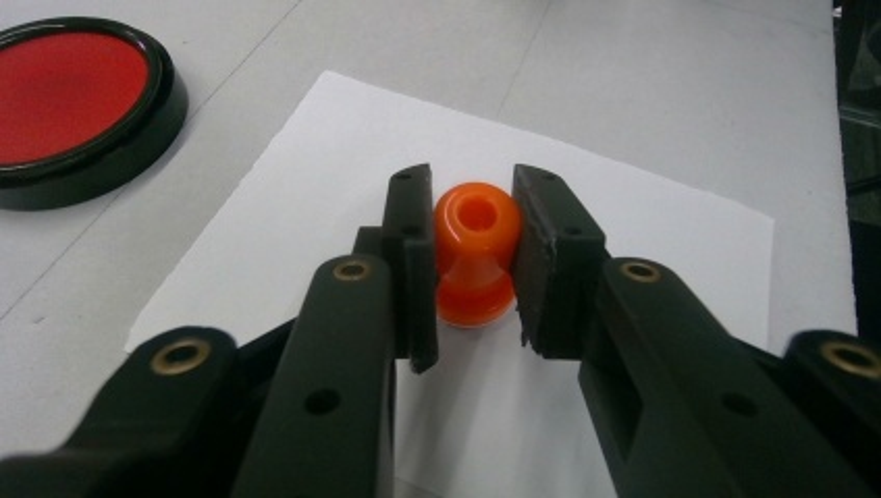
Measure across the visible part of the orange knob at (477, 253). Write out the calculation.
True span ≈ 3.3 cm
Edge pixels: (477, 183), (477, 324)
Span in the image = 324 − 183 = 141 px
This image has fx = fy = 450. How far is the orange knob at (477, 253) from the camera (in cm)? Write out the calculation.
Depth = focal length × true span / span in the image = 450 × 3.3 / 141 = 10.5 cm
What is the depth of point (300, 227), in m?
0.125
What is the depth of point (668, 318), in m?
0.064
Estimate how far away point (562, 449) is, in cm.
9.9
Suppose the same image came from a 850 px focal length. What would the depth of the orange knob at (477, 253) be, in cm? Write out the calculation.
Depth = focal length × true span / span in the image = 850 × 3.3 / 141 = 19.9 cm
